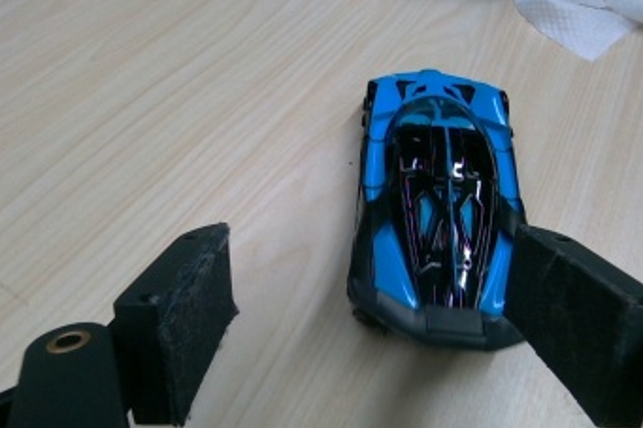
Operator: how far away is the small toy car from the camera in this shot
Measure in centimeters.
Robot: 14.7
Operator: how wide would u say the small toy car is
Measure in centimeters.
Robot: 6.2
